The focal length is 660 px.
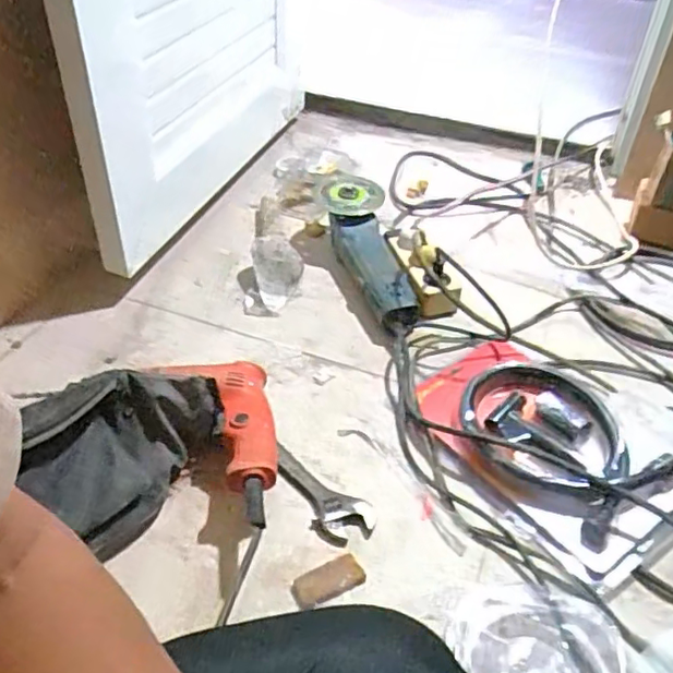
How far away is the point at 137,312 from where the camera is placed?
88.3 cm

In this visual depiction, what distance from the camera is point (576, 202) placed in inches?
43.44

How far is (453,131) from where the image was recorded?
1.26 metres

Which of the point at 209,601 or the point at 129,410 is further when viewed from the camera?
the point at 129,410

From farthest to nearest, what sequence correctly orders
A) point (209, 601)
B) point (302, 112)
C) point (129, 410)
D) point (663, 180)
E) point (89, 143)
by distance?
point (302, 112), point (663, 180), point (89, 143), point (129, 410), point (209, 601)

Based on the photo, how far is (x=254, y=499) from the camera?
58.2cm

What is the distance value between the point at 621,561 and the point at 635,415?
166 mm

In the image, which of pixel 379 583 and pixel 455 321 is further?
pixel 455 321

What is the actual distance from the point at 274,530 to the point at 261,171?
70.0 cm

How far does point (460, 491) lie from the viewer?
67.6 centimetres

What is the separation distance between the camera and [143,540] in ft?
2.07

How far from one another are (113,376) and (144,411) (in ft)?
0.15

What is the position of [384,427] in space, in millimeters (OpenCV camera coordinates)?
(53, 99, 729)

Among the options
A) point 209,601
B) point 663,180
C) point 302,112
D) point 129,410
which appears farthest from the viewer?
point 302,112

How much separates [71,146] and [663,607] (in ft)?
2.56

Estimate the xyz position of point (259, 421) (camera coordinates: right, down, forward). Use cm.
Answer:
(-7.7, 8.5, 66.2)

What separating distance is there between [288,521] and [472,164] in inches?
32.92

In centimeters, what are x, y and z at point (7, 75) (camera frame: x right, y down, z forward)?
(-36.3, -28.7, 73.3)

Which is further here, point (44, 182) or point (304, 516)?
point (44, 182)

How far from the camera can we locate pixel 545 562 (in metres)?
0.61

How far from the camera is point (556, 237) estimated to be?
1.02m

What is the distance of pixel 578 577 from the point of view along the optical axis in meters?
0.60

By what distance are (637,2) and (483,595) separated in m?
1.72
